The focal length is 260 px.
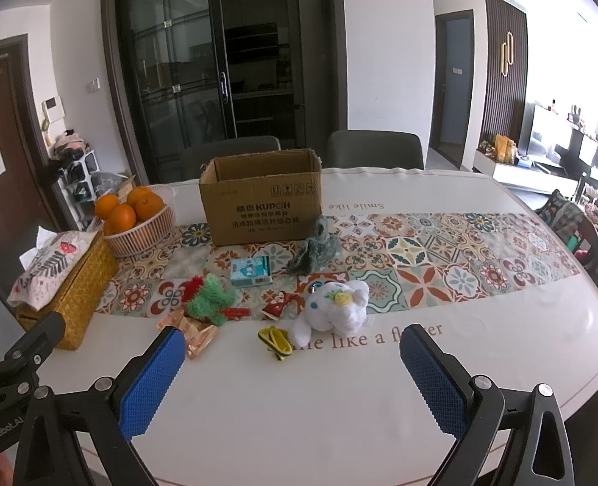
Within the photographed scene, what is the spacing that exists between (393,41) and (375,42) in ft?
0.394

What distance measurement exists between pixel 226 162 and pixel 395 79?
1.376 metres

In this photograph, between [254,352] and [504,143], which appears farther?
[504,143]

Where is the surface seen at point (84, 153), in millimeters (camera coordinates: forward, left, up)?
(1351, 1562, 677)

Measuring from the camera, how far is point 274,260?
509 millimetres

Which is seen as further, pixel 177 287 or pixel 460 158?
pixel 460 158

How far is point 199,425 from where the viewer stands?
0.261 metres

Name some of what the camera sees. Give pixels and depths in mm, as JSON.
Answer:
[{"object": "cardboard box", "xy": [262, 208], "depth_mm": 495}, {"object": "white plush", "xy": [337, 310], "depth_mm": 343}]

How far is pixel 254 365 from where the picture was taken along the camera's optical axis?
1.099 feet

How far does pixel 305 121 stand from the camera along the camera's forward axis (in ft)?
5.685

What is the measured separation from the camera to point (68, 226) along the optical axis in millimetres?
1496

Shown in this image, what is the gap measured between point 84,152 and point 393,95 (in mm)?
2192

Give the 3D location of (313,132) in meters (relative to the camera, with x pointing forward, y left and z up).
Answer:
(1.786, -0.111, 0.803)

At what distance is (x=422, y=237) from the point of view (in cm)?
54.6

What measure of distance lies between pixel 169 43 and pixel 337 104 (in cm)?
121.4

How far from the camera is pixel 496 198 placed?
698 mm

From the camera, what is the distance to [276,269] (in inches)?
19.27

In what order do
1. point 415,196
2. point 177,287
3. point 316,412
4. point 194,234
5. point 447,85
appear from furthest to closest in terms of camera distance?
1. point 447,85
2. point 415,196
3. point 194,234
4. point 177,287
5. point 316,412
